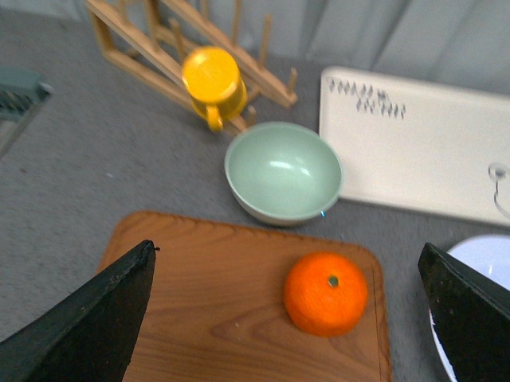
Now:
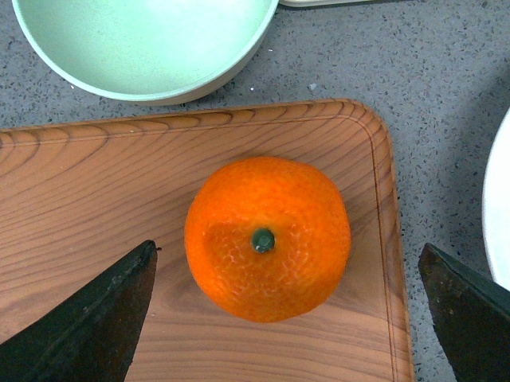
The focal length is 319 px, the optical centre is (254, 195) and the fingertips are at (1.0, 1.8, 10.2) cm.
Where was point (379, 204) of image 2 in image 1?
[376, 302]
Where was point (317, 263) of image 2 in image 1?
[355, 297]
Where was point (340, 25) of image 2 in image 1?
[358, 211]
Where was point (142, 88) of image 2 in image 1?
[262, 207]
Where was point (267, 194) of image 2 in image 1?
[335, 262]
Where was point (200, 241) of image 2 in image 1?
[301, 278]
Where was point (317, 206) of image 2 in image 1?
[357, 273]
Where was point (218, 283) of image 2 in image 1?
[309, 297]
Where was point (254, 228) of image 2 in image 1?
[329, 275]
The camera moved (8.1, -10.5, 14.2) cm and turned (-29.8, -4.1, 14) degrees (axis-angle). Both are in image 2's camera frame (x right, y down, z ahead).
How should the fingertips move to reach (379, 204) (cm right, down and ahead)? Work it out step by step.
Match in image 1: (376, 302)
Lens distortion: small
Corrected for the turn = (376, 302) rotated by (29.8, 4.1, -14) degrees = (404, 97)
Parallax in y = 97 - 204 = -107 px
Pixels from centre = 97 - 195 = -98 px
Depth = (focal length × move down - pixels from centre × move ahead) / parallax = (319 × (-10.5) - (-98) × 14.2) / (-107) = (-3349.5 - (-1391.6)) / (-107) = -1957.9 / (-107) = 18.3 cm
Right of the camera = (x - centre x) × depth / focal length = (379 - 254) × 18.3 / 319 = 7.2 cm
Down from the camera = (y - centre y) × depth / focal length = (204 - 195) × 18.3 / 319 = 0.5 cm
Offset = (right, down, depth) - fingertips = (7.2, 0.5, 18.3) - (1.0, 1.8, 10.2) = (6.2, -1.3, 8.1) cm
Between the fingers? no
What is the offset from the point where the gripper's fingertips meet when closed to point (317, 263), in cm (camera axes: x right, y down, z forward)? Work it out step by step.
Match in image 1: (355, 297)
Lens distortion: small
Corrected for the turn = (355, 297) rotated by (29.8, 4.1, -14) degrees = (382, 98)
Parallax in y = 98 - 263 = -165 px
Pixels from centre = 98 - 195 = -97 px
Depth = (focal length × move down - pixels from centre × move ahead) / parallax = (319 × (-10.5) - (-97) × 14.2) / (-165) = (-3349.5 - (-1377.4)) / (-165) = -1972.1 / (-165) = 12.0 cm
Right of the camera = (x - centre x) × depth / focal length = (317 - 254) × 12.0 / 319 = 2.4 cm
Down from the camera = (y - centre y) × depth / focal length = (263 - 195) × 12.0 / 319 = 2.6 cm
Offset = (right, down, depth) - fingertips = (2.4, 2.6, 12.0) - (1.0, 1.8, 10.2) = (1.4, 0.8, 1.8) cm
Between the fingers? maybe
